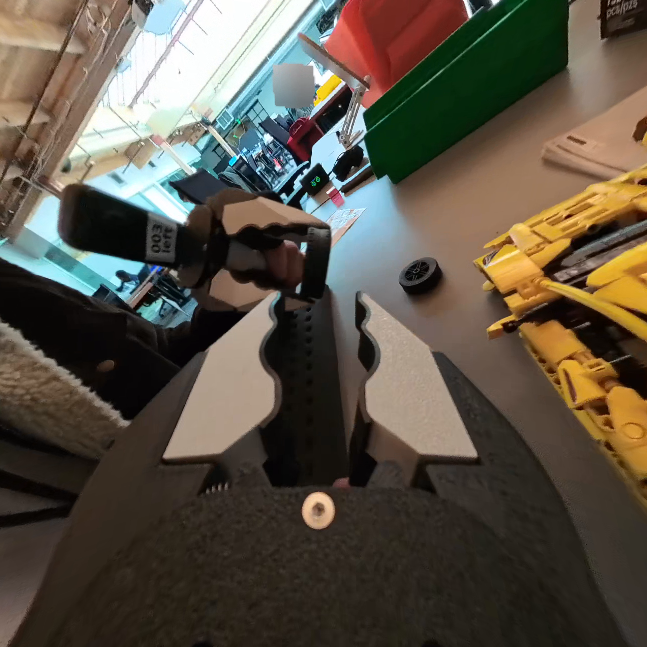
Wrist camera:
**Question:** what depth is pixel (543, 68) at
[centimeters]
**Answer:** From the lens, pixel (543, 68) is about 37.7 cm away.

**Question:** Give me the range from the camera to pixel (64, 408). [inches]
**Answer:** The distance from the camera to pixel (64, 408) is 8.9 in.

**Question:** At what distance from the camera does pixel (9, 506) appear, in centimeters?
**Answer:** In this image, the depth of pixel (9, 506) is roughly 20.9 cm.

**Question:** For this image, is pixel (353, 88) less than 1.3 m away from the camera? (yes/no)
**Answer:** Yes

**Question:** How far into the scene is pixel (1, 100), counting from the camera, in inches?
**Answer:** The z-distance from the camera to pixel (1, 100) is 145.0 in.

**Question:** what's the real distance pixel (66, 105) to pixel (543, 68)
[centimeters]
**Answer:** Measured in 3D, the distance from pixel (66, 105) to pixel (543, 68) is 623.0 cm.

